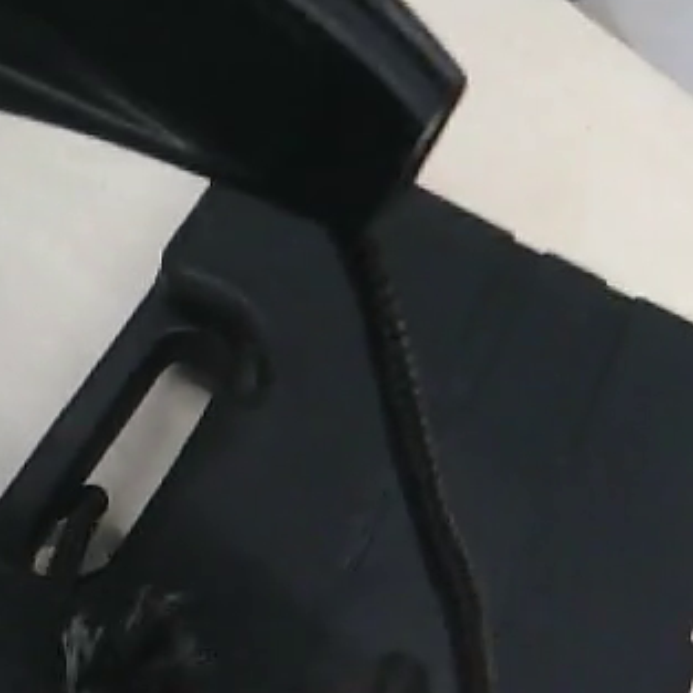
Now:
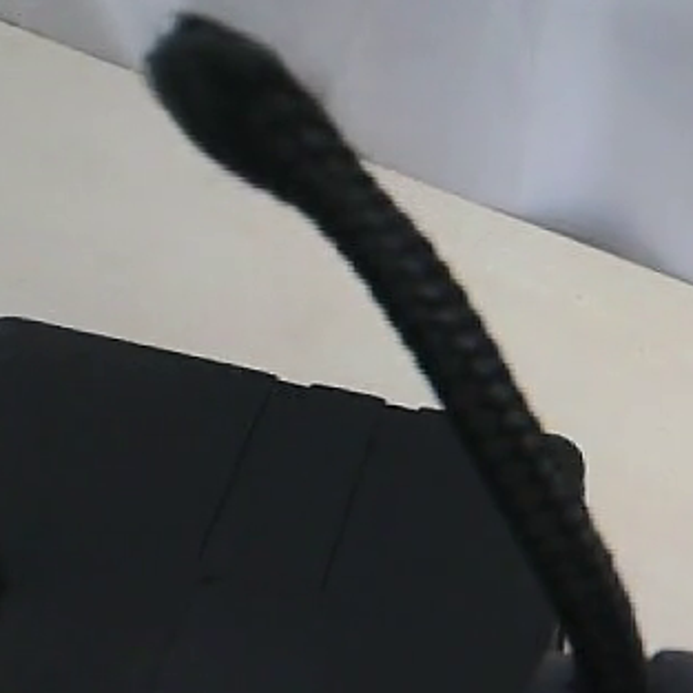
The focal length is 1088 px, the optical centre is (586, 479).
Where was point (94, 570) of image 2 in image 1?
[361, 379]
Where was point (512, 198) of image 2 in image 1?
out of view
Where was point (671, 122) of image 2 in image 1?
out of view
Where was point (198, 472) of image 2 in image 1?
[460, 315]
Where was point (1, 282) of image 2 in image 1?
hidden
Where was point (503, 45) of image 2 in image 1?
out of view
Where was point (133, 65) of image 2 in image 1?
out of view
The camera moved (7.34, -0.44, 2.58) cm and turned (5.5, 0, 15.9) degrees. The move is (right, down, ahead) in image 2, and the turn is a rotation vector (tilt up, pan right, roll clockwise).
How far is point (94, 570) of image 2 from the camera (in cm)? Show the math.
In image 1: (361, 379)
Lens distortion: small
With the camera's turn undone = (361, 379) rotated by (-5.5, 0, -15.9) degrees = (357, 548)
Parallax in x = 357 - 94 = 263 px
Pixels from centre = 357 - 586 = -229 px
Depth = (focal length × move right - pixels from centre × move ahead) / parallax = (1088 × 7.34 - (-229) × 2.58) / 263 = (7985.92 - (-590.82)) / 263 = 8576.74 / 263 = 32.6 cm
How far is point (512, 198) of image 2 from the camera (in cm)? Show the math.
In image 1: out of view, so can't triangulate
Estimated depth ≈ 53.6 cm
